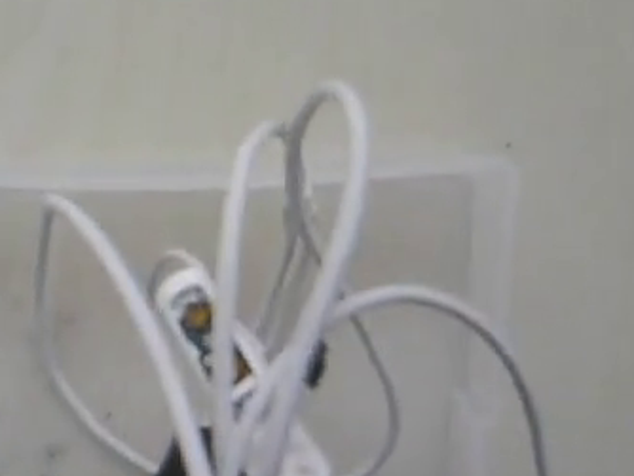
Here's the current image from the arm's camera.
> What is the distance between the camera and the spot at pixel (95, 12) in millimeters?
Roughly 153 millimetres
> How far off is the spot at pixel (18, 247) from whoever took this picture in millimeters?
Roughly 159 millimetres
> How far away does the spot at pixel (521, 376) sit from the point where this was shot in millimeters?
Roughly 176 millimetres
> Let me know the depth of the spot at pixel (173, 234). [millimeters]
Roughly 162 millimetres
> Check whether the distance from the camera to the spot at pixel (99, 183) exceeds 380 millimetres. Write 1 for yes and 0 for no.
0
> So how far is the spot at pixel (99, 183) from the spot at pixel (95, 12) in millimeters?
Roughly 29 millimetres
